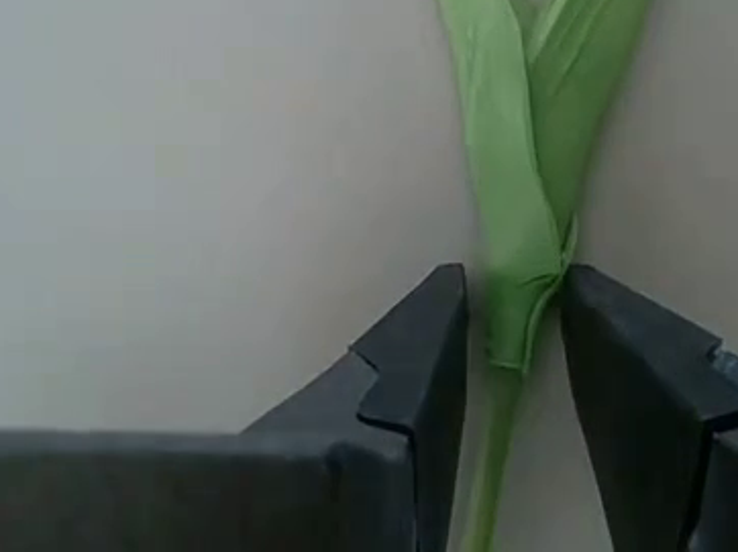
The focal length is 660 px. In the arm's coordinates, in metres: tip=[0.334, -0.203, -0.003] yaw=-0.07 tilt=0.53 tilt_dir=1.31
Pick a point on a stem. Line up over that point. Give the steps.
Stem: pixel (504, 379)
Spot straight below the gripper: (514, 306)
Error right in the image ≈ -0.003 m
Error up in the image ≈ -0.011 m
Image right, in the arm's axes = (cos(yaw), sin(yaw)) = (cos(-0.07), sin(-0.07)) = (0.998, -0.070)
Image up, in the arm's axes = (-sin(yaw), cos(yaw)) = (0.070, 0.998)
Move = error right * image right + error up * image up = -0.003 * (0.998, -0.070) + (-0.011) * (0.070, 0.998) = (-0.004, -0.011) m
Goal = tip + move = (0.334, -0.203) + (-0.004, -0.011) = (0.330, -0.214) m
Distance to move = sqrt((-0.004)^2 + (-0.011)^2) = 0.012 m
Already lined up (within 0.02 m)? 0.012 < 0.02, so yes
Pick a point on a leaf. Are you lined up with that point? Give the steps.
Leaf: pixel (478, 9)
Spot straight below the gripper: (514, 306)
Error right in the image ≈ -0.008 m
Error up in the image ≈ 0.045 m
Image right, in the arm's axes = (cos(yaw), sin(yaw)) = (cos(-0.07), sin(-0.07)) = (0.998, -0.070)
Image up, in the arm's axes = (-sin(yaw), cos(yaw)) = (0.070, 0.998)
Move = error right * image right + error up * image up = -0.008 * (0.998, -0.070) + 0.045 * (0.070, 0.998) = (-0.005, 0.045) m
Goal = tip + move = (0.334, -0.203) + (-0.005, 0.045) = (0.329, -0.158) m
Distance to move = sqrt((-0.005)^2 + 0.045^2) = 0.045 m
Lined up (within 0.02 m)? 0.045 >= 0.02, so no
